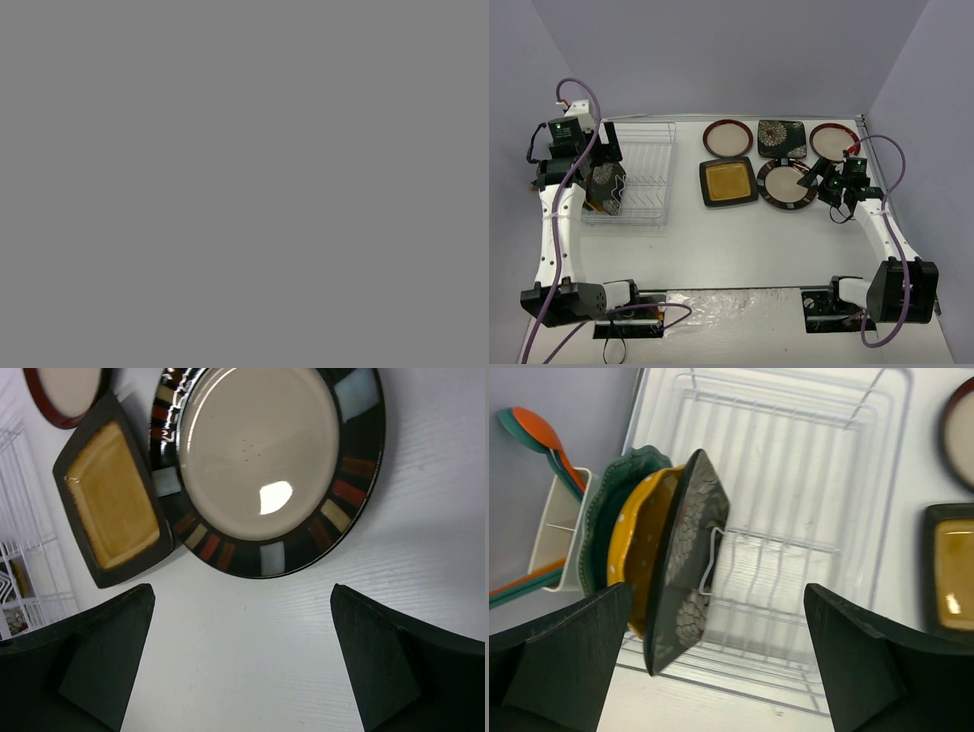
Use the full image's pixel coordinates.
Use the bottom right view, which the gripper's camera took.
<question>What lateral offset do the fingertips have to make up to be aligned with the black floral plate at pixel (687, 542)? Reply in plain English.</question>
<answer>For the fingers to line up with the black floral plate at pixel (687, 542), the hand should shift 3.2 cm to the left.</answer>
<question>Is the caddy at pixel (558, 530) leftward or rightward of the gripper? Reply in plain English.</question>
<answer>For alignment with the caddy at pixel (558, 530), the direction of travel is left.</answer>
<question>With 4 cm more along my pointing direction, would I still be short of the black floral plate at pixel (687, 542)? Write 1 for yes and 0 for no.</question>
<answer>1</answer>
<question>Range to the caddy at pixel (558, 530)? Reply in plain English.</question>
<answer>The depth of the caddy at pixel (558, 530) is 32.0 cm.</answer>
